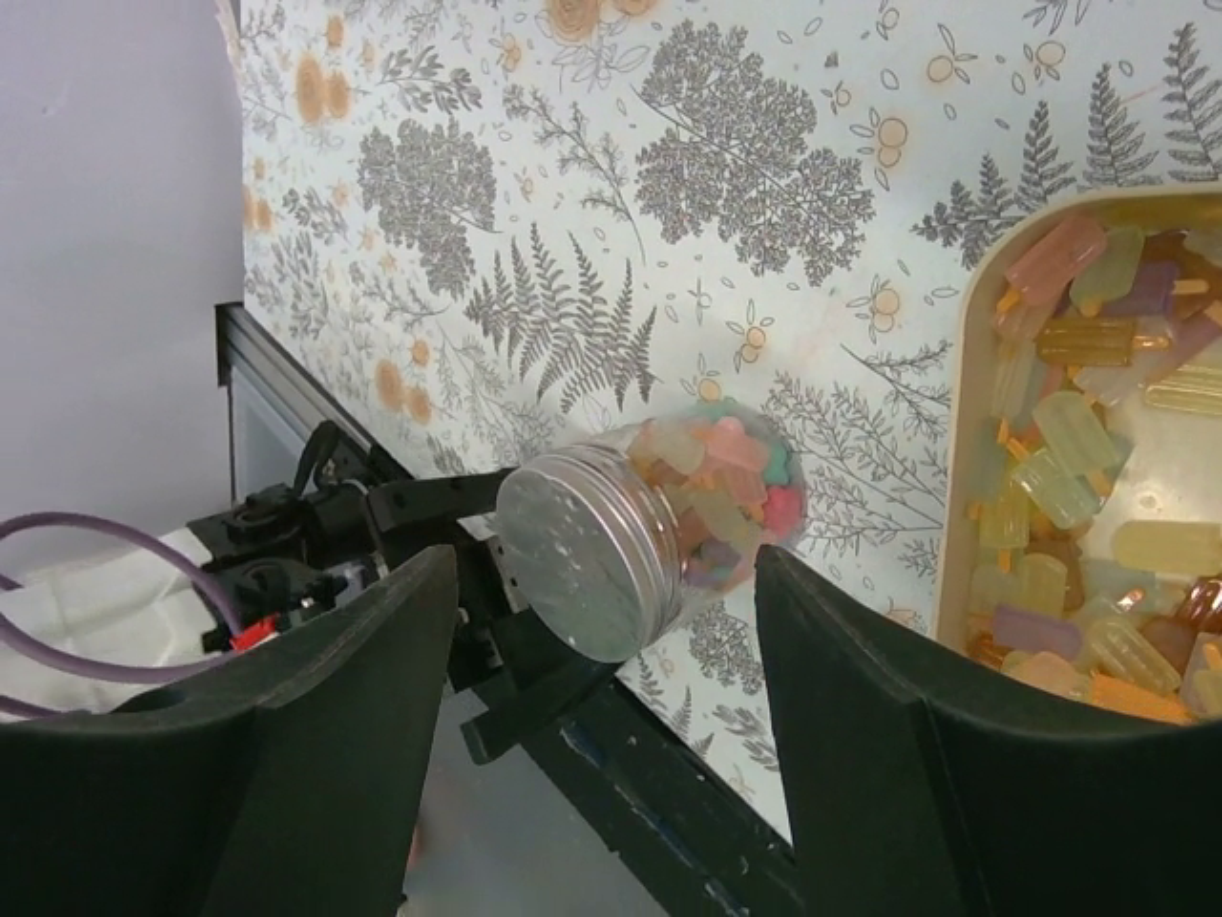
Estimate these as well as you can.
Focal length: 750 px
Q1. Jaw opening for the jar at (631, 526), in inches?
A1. 3.1 inches

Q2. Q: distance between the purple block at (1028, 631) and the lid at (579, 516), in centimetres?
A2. 16.2 centimetres

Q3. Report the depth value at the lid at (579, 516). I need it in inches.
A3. 10.9 inches

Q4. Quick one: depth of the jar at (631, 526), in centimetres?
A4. 27.0 centimetres

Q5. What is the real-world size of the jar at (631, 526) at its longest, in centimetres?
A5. 13.1 centimetres

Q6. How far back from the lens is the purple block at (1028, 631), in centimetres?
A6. 25.8 centimetres

